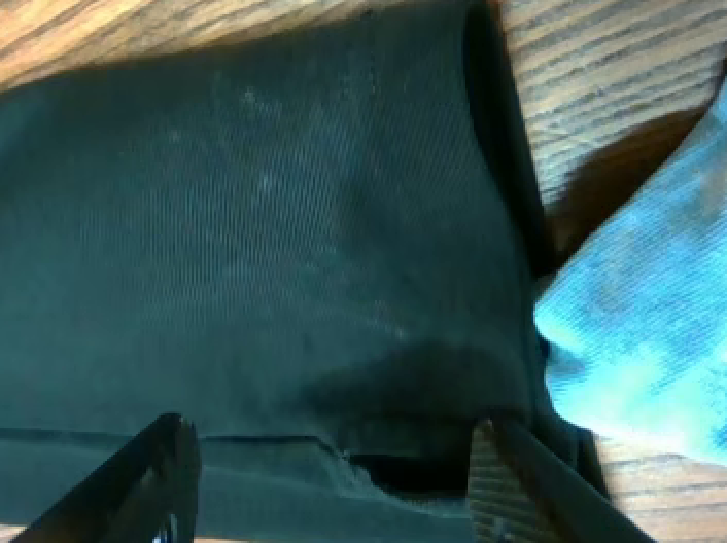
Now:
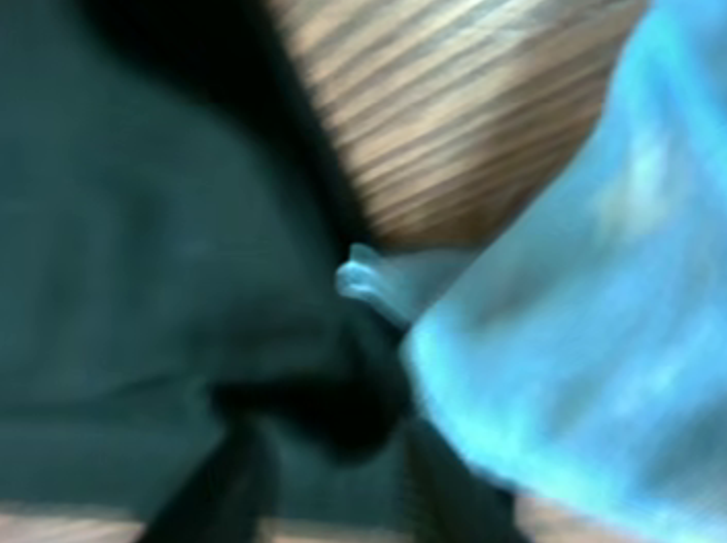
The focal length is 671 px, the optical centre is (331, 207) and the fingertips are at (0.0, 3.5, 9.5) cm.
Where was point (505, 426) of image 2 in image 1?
[624, 377]
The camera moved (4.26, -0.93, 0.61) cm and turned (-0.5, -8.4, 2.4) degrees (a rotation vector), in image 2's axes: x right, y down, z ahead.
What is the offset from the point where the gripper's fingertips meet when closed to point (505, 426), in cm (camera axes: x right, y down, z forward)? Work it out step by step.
Match in image 1: (624, 377)
Lens distortion: small
With the camera's turn undone = (624, 377) rotated by (0.5, 8.4, -2.4) degrees = (757, 369)
Disparity in x = 757 - 505 = 252 px
Pixels from centre = 757 - 331 = 426 px
Depth = (focal length * move right - pixels from centre * move ahead) / disparity = (671 * 4.26 - 426 * 0.61) / 252 = (2858.46 - 259.86) / 252 = 2598.6 / 252 = 10.3 cm
Right of the camera = (x - centre x) * depth / focal length = (505 - 331) * 10.3 / 671 = 2.7 cm
Down from the camera = (y - centre y) * depth / focal length = (426 - 207) * 10.3 / 671 = 3.4 cm
From the fingertips = (right, down, depth) - fingertips = (2.7, 3.4, 10.3) - (0.0, 3.5, 9.5) = (2.7, -0.1, 0.8) cm
Between the fingers? maybe
